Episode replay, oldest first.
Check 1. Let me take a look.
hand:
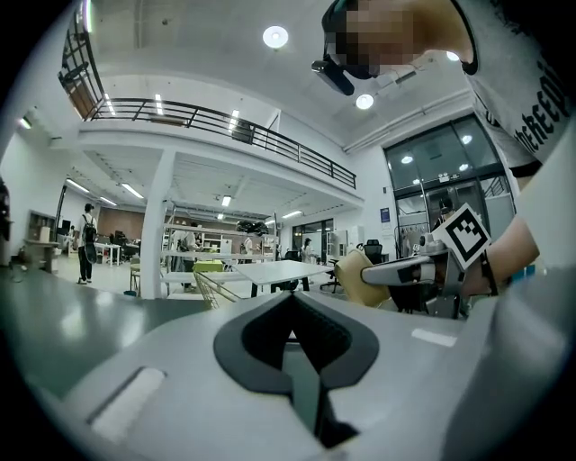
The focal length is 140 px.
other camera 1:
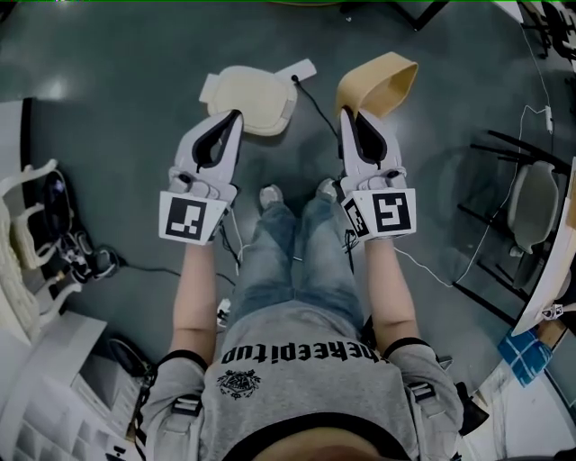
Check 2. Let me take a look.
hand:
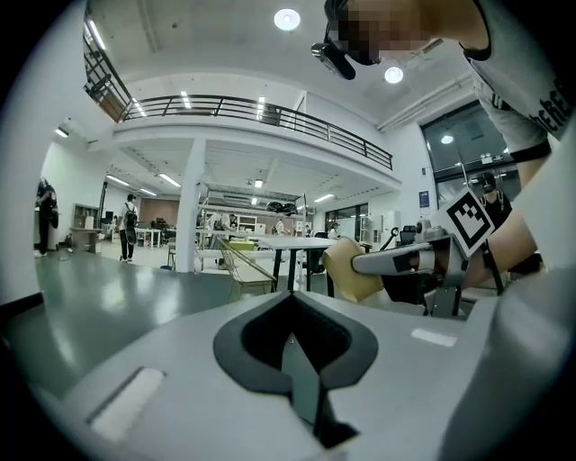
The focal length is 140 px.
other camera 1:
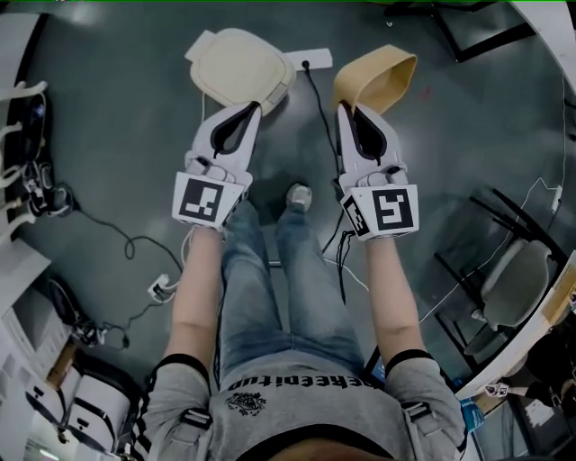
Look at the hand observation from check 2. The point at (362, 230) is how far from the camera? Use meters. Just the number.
4.50

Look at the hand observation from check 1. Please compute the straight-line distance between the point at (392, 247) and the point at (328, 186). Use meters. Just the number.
2.65

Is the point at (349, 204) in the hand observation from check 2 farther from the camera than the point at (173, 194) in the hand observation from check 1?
yes

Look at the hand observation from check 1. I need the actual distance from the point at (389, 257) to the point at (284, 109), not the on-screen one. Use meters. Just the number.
5.32

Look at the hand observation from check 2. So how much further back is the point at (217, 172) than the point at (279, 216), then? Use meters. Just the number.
1.34

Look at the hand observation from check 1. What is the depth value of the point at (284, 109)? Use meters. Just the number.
3.20

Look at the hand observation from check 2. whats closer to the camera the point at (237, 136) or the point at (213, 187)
point at (237, 136)

